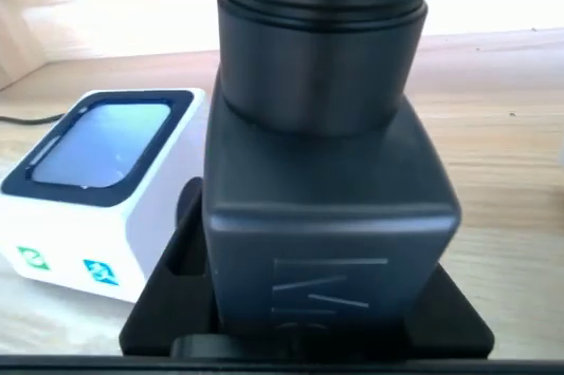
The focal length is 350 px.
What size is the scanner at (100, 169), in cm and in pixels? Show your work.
True size: about 12.1 cm
Endpoints: (45, 281), (140, 90)
Size in pixels = sqrt((140 - 45)^2 + (281 - 90)^2) = 213 px
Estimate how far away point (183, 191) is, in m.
0.187
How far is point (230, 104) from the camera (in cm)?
6.6
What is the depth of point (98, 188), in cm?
15.7
